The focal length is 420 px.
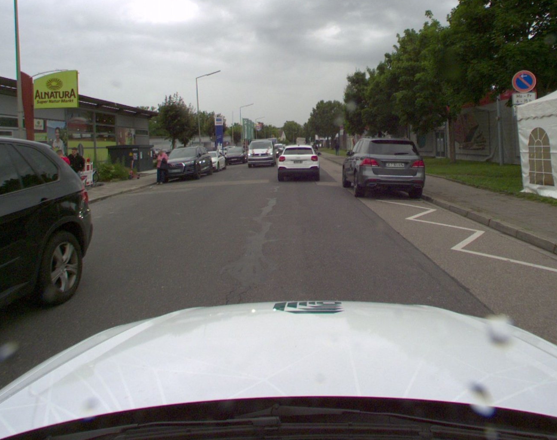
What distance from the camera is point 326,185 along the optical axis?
15.4m

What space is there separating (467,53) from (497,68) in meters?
1.29

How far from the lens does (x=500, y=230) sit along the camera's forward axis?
7495 mm

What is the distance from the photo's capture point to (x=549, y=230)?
6890 mm

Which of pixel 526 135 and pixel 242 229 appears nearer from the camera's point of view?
pixel 242 229

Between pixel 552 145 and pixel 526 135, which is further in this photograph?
pixel 526 135

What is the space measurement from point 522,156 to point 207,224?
8520 millimetres

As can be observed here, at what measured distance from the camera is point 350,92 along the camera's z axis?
39.8 m

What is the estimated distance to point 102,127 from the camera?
124ft

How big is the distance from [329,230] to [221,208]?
3.87 meters

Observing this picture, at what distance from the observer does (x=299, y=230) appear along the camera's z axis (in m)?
7.41

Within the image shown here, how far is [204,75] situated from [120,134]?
33.0ft

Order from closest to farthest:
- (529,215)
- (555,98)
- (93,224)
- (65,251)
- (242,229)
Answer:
(65,251)
(93,224)
(242,229)
(529,215)
(555,98)

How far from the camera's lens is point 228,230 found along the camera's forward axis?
7713mm

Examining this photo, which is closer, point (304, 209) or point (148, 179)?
point (304, 209)

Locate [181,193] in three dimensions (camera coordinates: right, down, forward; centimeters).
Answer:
(-330, -94, 1456)

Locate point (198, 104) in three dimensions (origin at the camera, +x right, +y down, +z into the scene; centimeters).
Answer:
(-770, -1103, 3962)

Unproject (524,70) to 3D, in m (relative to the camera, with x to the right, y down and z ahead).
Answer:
(8.18, -4.82, 12.79)

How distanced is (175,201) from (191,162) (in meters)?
9.16

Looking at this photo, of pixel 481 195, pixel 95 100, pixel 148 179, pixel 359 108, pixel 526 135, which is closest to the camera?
pixel 526 135

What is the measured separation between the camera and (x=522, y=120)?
414 inches

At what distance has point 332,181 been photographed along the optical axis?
17506mm

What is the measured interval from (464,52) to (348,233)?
413 inches
